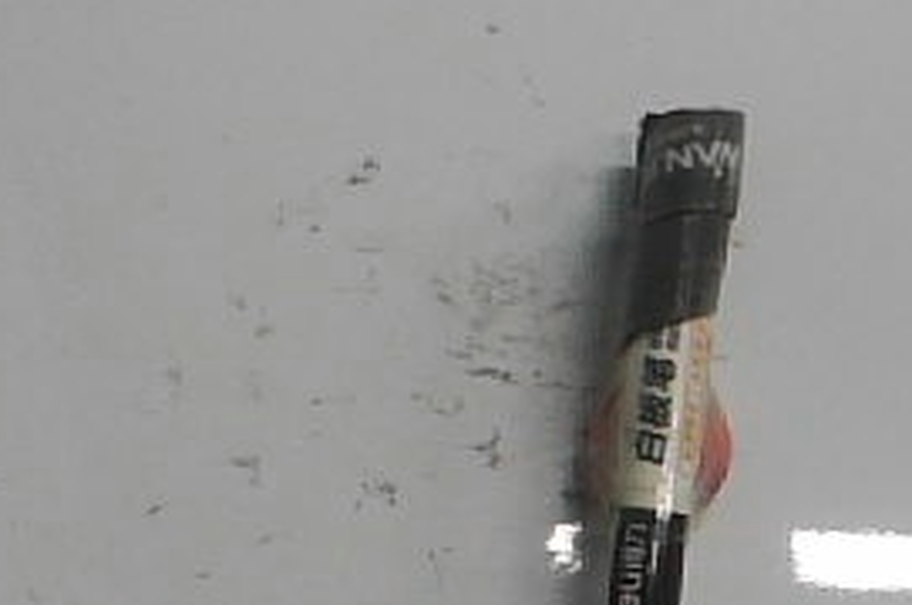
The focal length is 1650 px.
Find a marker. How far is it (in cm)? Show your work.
Location: (657, 438)
Endpoints: (596, 458), (727, 464)
Size in the image = √((727 - 596)² + (464 - 458)²) = 131 px
True size ≈ 2.6 cm
Depth = focal length × true size / size in the image = 1650 × 2.6 / 131 = 32.7 cm
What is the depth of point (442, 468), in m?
0.345
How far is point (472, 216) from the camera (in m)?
0.350
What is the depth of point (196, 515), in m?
0.343
